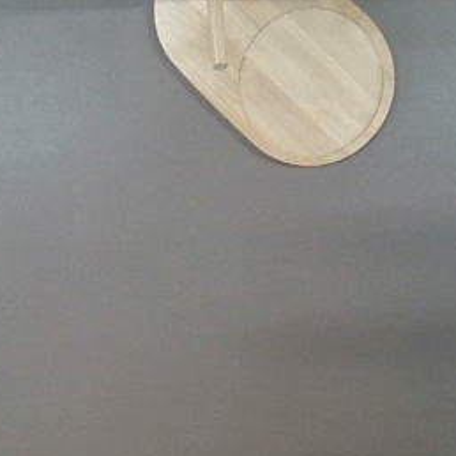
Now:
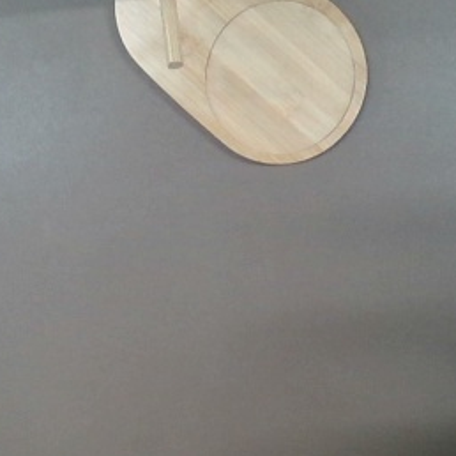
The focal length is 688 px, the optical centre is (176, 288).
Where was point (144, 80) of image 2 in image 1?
[178, 80]
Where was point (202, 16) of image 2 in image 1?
[237, 20]
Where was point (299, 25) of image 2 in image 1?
[331, 32]
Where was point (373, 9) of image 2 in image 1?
[403, 20]
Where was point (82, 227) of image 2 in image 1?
[112, 219]
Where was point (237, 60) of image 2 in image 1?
[270, 64]
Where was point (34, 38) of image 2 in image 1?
[74, 34]
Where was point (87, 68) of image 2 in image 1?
[124, 65]
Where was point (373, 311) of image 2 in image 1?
[391, 312]
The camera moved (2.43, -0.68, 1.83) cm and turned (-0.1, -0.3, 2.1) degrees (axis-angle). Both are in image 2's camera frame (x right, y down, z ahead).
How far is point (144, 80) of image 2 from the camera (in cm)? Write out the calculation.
Match in image 1: (178, 80)
Lens distortion: small
With the camera's turn undone = (178, 80) rotated by (0.1, 0.3, -2.1) degrees = (174, 79)
Parallax in x = 174 - 144 = 30 px
Pixels from centre = 174 - 176 = -2 px
Depth = (focal length · move right - pixels from centre · move ahead) / parallax = (688 · 2.43 - (-2) · 1.83) / 30 = (1671.84 - (-3.66)) / 30 = 1675.5 / 30 = 55.9 cm
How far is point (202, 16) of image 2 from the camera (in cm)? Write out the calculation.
Match in image 1: (237, 20)
Lens distortion: small
With the camera's turn undone = (237, 20) rotated by (0.1, 0.3, -2.1) degrees = (231, 16)
Parallax in x = 231 - 202 = 29 px
Pixels from centre = 231 - 176 = 55 px
Depth = (focal length · move right - pixels from centre · move ahead) / parallax = (688 · 2.43 - 55 · 1.83) / 29 = (1671.84 - 100.65) / 29 = 1571.19 / 29 = 54.2 cm
